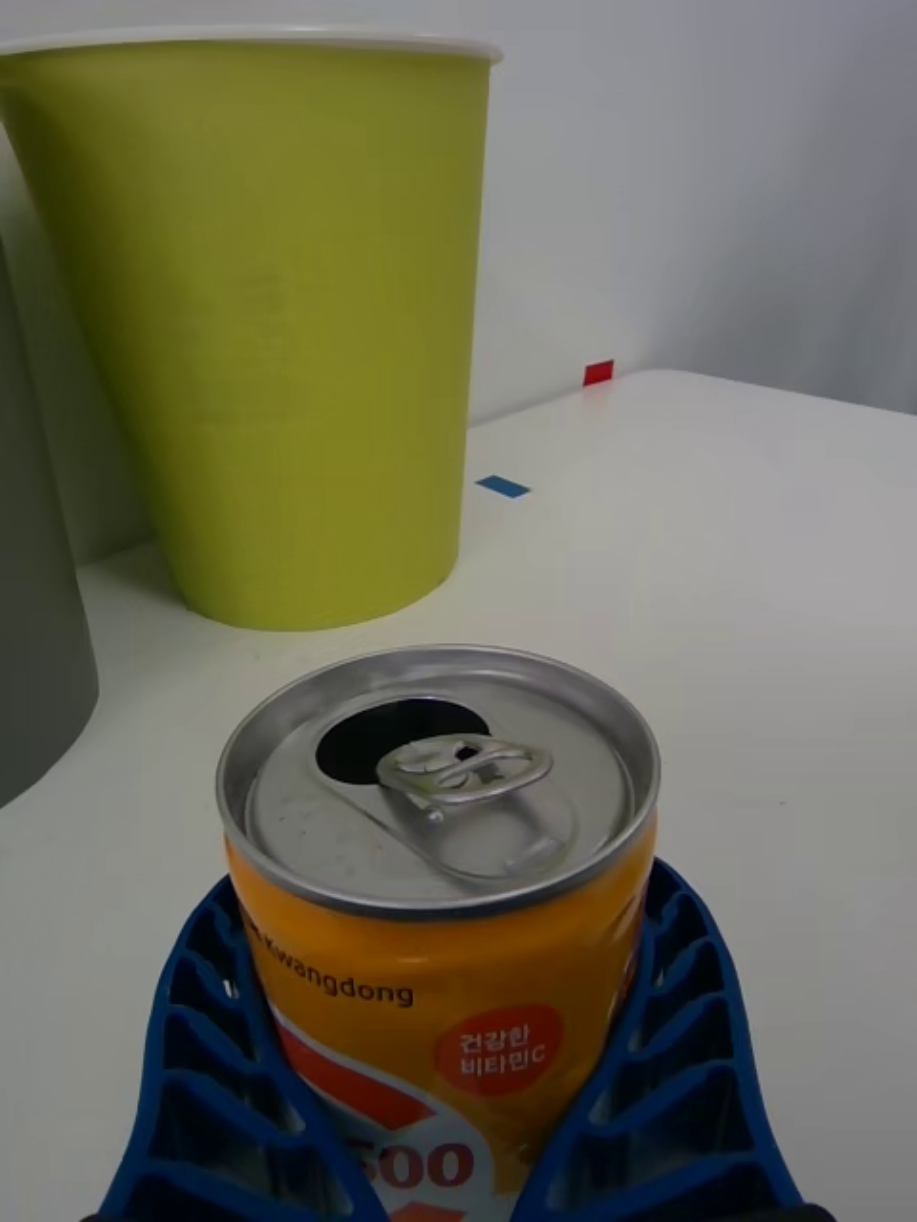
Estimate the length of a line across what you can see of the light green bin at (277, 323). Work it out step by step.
True size ≈ 23.6 cm
Opposite edges: (229, 624), (249, 38)
Apparent size = √((249 - 229)² + (624 - 38)²) = 586 px
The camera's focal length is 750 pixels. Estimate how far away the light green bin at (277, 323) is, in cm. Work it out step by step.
Distance = focal length · true size / apparent size = 750 · 23.6 / 586 = 30.2 cm
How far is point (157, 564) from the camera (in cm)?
43.3
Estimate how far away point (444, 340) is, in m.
0.318
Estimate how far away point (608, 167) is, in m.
0.586
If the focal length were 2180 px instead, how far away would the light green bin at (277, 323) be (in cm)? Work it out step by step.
Distance = focal length · true size / apparent size = 2180 · 23.6 / 586 = 87.8 cm
